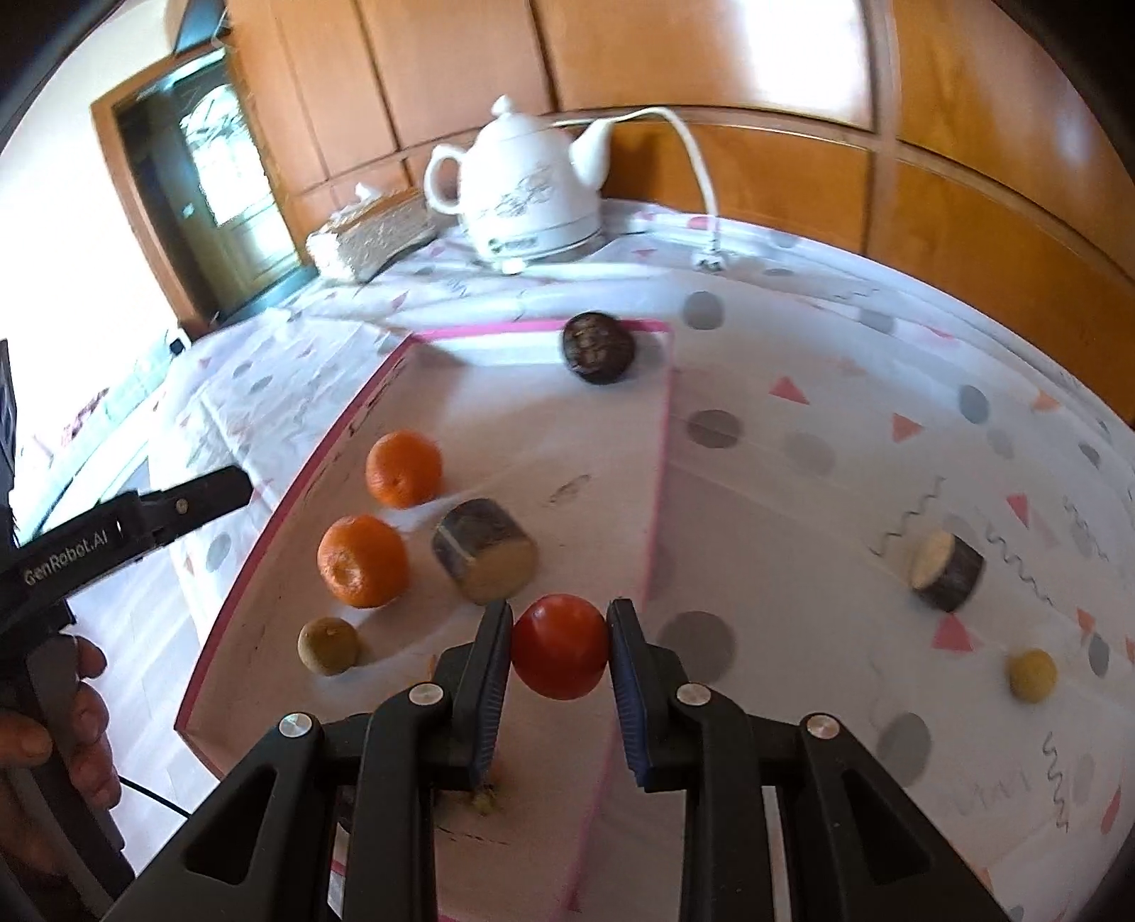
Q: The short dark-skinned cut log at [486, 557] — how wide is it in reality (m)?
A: around 0.043 metres
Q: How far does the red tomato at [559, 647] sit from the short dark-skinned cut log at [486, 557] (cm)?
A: around 6.2 centimetres
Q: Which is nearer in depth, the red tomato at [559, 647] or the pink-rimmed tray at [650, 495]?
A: the red tomato
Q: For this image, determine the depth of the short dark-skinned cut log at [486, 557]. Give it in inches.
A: around 6.2 inches
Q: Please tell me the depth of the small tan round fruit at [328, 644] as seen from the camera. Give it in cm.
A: around 15.4 centimetres
